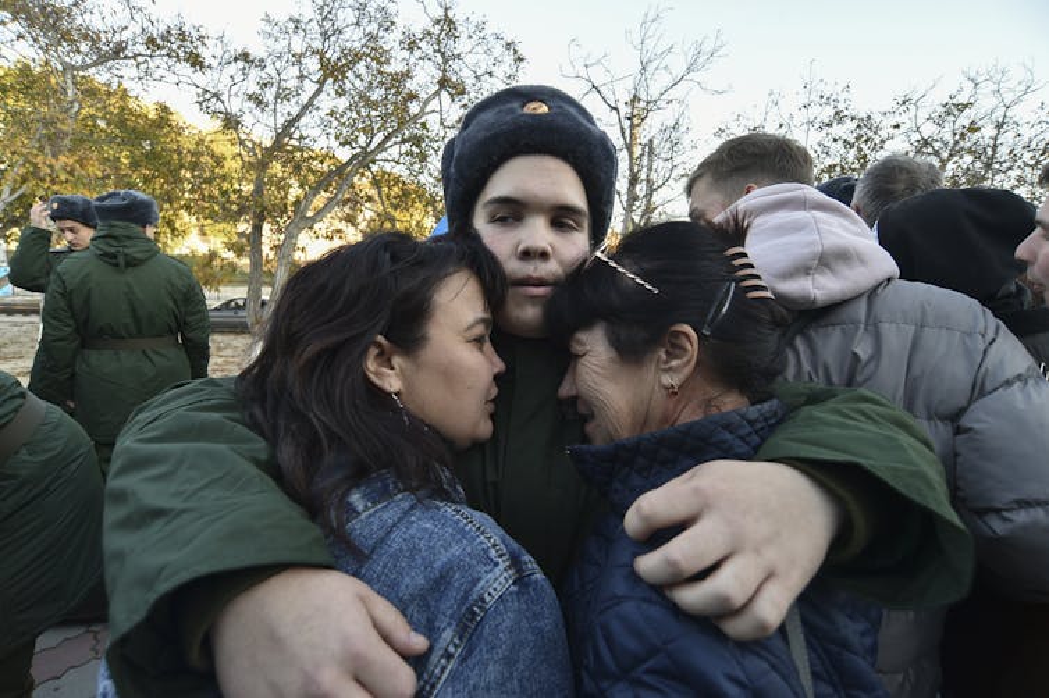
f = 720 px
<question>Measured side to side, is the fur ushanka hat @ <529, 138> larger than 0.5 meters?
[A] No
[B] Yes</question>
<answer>[A] No</answer>
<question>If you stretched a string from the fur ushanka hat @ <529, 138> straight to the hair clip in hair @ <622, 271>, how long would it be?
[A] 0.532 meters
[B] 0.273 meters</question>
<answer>[B] 0.273 meters</answer>
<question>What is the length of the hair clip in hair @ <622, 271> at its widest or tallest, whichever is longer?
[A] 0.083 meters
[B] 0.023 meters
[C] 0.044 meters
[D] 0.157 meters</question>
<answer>[A] 0.083 meters</answer>
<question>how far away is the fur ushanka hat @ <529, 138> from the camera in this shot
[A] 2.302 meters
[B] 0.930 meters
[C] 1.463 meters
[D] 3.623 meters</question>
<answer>[B] 0.930 meters</answer>
